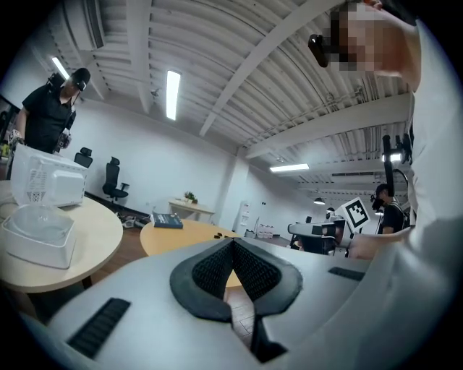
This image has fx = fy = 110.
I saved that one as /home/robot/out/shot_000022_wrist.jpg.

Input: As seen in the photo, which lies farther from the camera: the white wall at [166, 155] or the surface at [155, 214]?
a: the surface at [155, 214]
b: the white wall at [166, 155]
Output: b
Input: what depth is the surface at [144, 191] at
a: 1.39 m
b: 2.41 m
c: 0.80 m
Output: b
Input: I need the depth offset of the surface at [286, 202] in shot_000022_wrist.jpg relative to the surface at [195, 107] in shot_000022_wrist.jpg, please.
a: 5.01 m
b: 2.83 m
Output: b
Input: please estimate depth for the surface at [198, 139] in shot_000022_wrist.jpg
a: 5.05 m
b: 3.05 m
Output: b
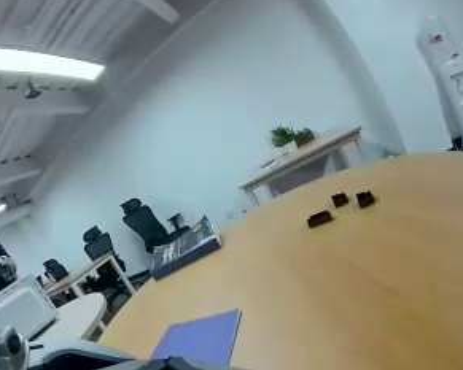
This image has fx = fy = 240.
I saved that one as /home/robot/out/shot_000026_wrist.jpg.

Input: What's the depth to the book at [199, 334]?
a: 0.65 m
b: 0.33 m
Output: b
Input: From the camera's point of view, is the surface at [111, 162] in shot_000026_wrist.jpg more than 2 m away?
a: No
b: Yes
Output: b
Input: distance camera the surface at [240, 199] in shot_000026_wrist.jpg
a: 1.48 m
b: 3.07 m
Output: b
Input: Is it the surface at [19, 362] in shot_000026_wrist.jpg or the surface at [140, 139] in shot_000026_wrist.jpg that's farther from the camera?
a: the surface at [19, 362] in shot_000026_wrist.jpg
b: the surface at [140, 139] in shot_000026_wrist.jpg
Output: b
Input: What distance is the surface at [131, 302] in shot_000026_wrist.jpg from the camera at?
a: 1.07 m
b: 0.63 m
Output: b
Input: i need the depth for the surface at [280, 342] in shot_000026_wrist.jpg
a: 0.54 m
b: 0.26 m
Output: b
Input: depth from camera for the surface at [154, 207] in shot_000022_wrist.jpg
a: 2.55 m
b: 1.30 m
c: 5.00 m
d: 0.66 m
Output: a
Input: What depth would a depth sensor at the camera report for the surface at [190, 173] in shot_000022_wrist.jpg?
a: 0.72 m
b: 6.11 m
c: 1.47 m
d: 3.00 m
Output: d
